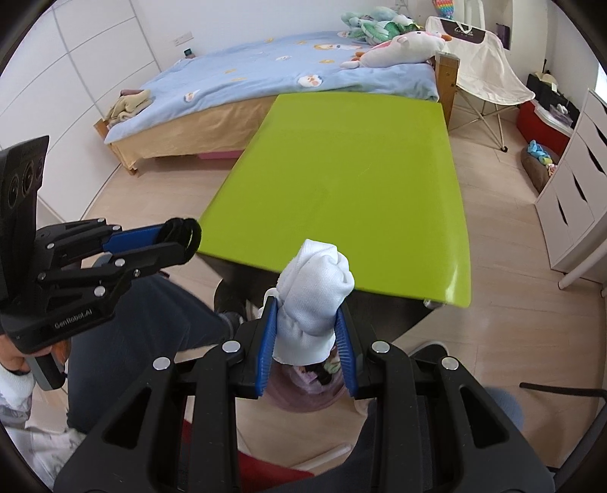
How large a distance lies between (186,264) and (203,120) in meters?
0.61

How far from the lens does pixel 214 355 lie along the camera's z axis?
7.2 centimetres

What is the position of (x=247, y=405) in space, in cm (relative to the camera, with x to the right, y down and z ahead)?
(-16.1, 45.8, 54.4)

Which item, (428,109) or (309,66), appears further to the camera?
(309,66)

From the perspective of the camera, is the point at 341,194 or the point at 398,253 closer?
the point at 398,253

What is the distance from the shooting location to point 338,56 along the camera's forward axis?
2.645 feet

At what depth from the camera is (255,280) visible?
1.289 ft

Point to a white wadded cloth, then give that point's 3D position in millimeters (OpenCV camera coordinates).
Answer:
[313,299], at (5, 26, 111)

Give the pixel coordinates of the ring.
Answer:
(181,233)

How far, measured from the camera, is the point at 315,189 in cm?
38.6

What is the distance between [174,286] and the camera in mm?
348

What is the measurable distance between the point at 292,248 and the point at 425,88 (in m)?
0.60

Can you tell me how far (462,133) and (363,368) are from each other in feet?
4.74

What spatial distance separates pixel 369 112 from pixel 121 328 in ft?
2.14

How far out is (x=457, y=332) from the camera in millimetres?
543

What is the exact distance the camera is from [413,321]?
350mm

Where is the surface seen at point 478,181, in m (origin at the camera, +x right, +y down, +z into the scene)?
(0.786, -0.288, 0.802)

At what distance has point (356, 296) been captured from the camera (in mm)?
311

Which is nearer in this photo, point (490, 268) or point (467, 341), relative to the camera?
point (467, 341)

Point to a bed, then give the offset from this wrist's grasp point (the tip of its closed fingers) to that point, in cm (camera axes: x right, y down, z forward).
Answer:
(266, 76), offset (-13.6, -65.6, 55.5)
